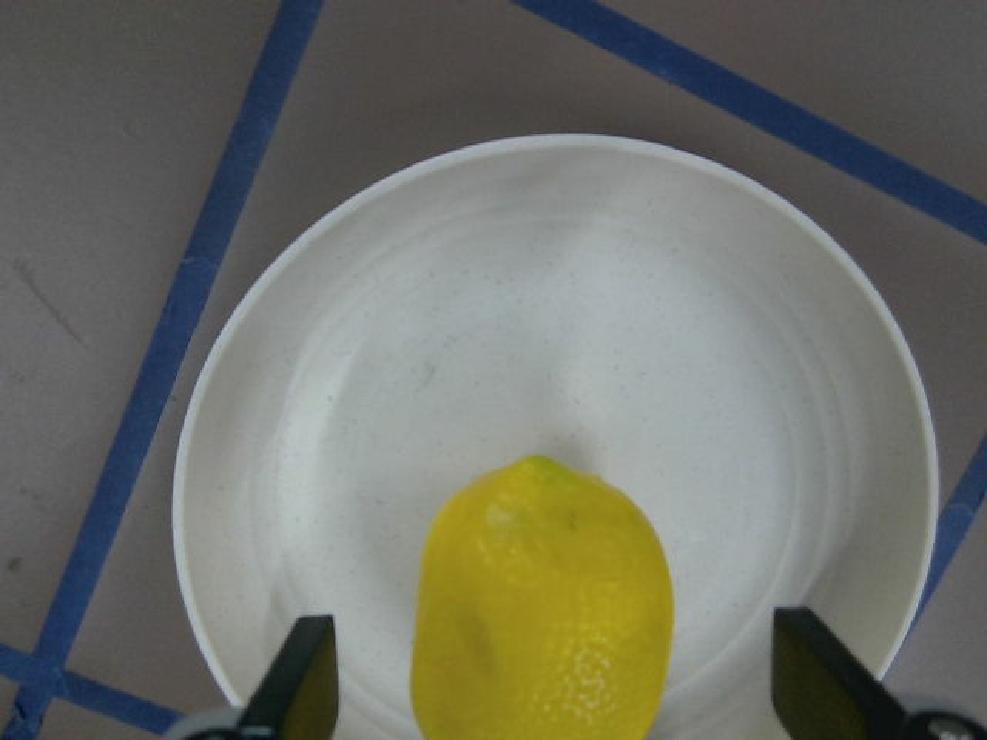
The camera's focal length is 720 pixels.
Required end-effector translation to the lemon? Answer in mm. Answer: 2 millimeters left, then 8 millimeters up, then 11 millimeters back
